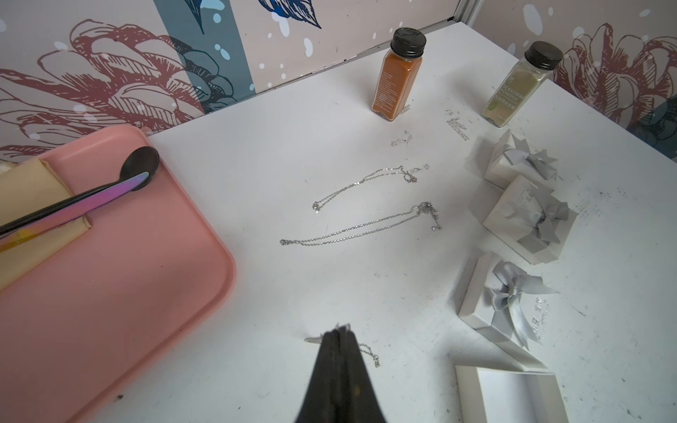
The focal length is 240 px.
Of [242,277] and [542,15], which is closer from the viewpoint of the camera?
[242,277]

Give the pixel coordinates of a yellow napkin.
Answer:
[29, 190]

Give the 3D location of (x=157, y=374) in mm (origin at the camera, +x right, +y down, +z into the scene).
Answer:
(-151, 132, 200)

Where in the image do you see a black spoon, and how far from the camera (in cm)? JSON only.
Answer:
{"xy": [140, 166], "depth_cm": 27.4}

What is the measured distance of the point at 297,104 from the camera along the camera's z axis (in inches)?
14.72

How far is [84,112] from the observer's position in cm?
28.4

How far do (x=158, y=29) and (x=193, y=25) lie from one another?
39 millimetres

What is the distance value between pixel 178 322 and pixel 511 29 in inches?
31.79

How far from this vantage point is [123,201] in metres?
0.265

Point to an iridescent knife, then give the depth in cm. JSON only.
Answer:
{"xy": [120, 190], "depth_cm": 26.2}

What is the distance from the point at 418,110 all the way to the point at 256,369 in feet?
1.312

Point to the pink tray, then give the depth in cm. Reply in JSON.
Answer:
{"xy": [147, 274], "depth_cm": 23.3}

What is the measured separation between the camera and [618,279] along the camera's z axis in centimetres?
28.7

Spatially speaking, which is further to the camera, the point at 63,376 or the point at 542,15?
the point at 542,15

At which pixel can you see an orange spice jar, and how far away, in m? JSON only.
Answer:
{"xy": [397, 84], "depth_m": 0.327}

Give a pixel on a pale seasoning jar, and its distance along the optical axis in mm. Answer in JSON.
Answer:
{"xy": [520, 88], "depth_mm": 344}

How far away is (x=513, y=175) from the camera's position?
311mm

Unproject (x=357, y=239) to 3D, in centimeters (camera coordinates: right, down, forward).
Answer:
(2.4, 3.5, 27.7)

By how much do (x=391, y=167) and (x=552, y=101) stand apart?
37.5cm

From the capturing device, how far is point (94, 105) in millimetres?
286

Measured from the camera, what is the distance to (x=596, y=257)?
0.298 meters

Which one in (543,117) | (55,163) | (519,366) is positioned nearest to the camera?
(519,366)

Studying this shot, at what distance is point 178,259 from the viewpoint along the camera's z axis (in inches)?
9.55
